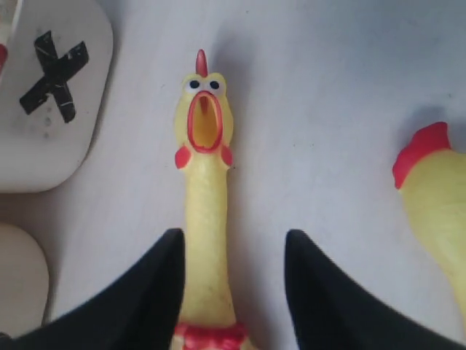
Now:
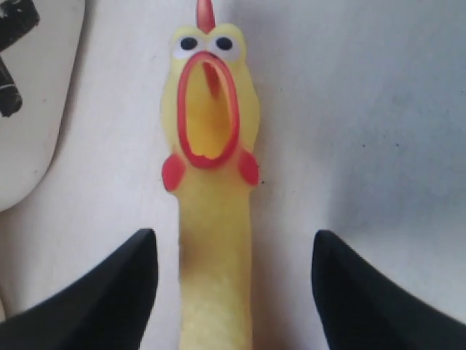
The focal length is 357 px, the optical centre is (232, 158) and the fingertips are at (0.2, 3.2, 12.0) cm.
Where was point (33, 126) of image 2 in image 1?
[80, 129]
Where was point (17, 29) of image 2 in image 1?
[76, 66]
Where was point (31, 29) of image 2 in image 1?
[84, 66]
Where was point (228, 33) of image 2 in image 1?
[217, 78]
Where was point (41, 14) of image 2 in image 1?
[89, 56]
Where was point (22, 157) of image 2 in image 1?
[72, 150]
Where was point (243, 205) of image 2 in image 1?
[223, 177]
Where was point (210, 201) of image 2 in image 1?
[205, 172]
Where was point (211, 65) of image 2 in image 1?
[207, 97]
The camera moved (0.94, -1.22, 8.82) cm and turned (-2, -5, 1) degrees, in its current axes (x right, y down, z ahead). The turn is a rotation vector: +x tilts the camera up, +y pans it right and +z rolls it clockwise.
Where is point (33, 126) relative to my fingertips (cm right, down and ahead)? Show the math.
Match in image 1: (80, 129)
Lens distortion: small
With the camera's turn undone = (80, 129) rotated by (2, 5, -1) degrees = (115, 120)
Shift in x = 115 - 33 = 82 px
Pixels from centre = 115 - 232 = -117 px
Depth = (focal length · move right - pixels from centre · move ahead) / shift = (357 · 0.94 - (-117) · 8.82) / 82 = (335.58 - (-1031.94)) / 82 = 1367.52 / 82 = 16.7 cm
Right of the camera = (x - centre x) · depth / focal length = (33 - 232) · 16.7 / 357 = -9.3 cm
Down from the camera = (y - centre y) · depth / focal length = (126 - 158) · 16.7 / 357 = -1.5 cm
Offset = (right, down, depth) - fingertips = (-9.3, -1.5, 16.7) - (0.2, 3.2, 12.0) = (-9.5, -4.7, 4.7) cm
Is that point where the fingertips would close? no
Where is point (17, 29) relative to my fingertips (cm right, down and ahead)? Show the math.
Match in image 1: (76, 66)
Lens distortion: small
With the camera's turn undone = (76, 66) rotated by (2, 5, -1) degrees = (109, 58)
Shift in x = 109 - 17 = 92 px
Pixels from centre = 109 - 232 = -123 px
Depth = (focal length · move right - pixels from centre · move ahead) / shift = (357 · 0.94 - (-123) · 8.82) / 92 = (335.58 - (-1084.86)) / 92 = 1420.44 / 92 = 15.4 cm
Right of the camera = (x - centre x) · depth / focal length = (17 - 232) · 15.4 / 357 = -9.3 cm
Down from the camera = (y - centre y) · depth / focal length = (29 - 158) · 15.4 / 357 = -5.6 cm
Offset = (right, down, depth) - fingertips = (-9.3, -5.6, 15.4) - (0.2, 3.2, 12.0) = (-9.5, -8.8, 3.4) cm
Is that point where the fingertips would close? no
